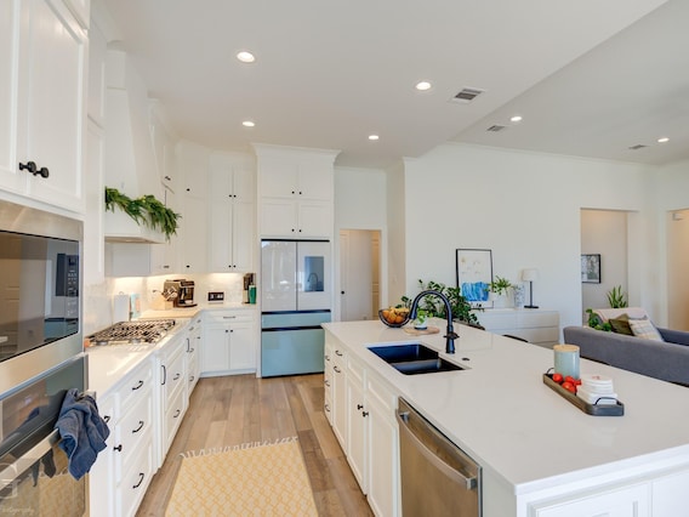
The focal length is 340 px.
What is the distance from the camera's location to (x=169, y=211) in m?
2.83

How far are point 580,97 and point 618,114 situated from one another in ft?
2.82

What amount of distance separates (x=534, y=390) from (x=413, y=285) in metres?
3.63

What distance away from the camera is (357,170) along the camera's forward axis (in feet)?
18.6

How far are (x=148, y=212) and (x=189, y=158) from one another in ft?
7.53

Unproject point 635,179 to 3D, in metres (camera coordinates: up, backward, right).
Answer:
(1.47, -6.08, 5.38)

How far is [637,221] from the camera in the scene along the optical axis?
614cm

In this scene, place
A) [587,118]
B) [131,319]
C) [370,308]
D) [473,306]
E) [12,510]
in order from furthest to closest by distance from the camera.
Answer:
[370,308] → [473,306] → [587,118] → [131,319] → [12,510]

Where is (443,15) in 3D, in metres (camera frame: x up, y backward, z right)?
(1.55, -2.16, 0.64)

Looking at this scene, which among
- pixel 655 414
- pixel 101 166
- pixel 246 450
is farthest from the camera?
pixel 246 450

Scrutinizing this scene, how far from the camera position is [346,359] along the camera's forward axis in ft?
8.10

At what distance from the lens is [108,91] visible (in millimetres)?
2507

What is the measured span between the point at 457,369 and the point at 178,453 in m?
2.32

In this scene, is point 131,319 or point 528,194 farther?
point 528,194

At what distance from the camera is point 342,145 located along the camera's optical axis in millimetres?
4540

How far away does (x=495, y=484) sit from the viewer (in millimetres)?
946

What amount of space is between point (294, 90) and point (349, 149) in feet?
5.47

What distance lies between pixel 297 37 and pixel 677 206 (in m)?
7.28

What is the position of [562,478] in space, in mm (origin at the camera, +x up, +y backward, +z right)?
(-575, -867, 570)

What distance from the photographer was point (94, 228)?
6.99ft

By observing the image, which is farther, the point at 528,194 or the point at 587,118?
the point at 528,194

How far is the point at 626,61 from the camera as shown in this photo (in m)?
2.95
